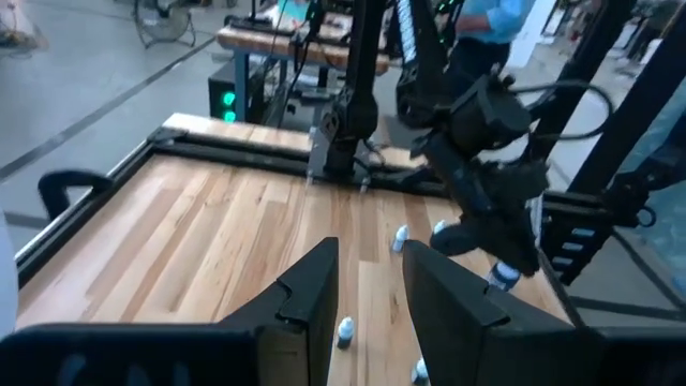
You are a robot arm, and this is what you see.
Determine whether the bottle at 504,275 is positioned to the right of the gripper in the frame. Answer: Yes.
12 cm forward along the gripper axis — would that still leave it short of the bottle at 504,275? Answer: Yes.
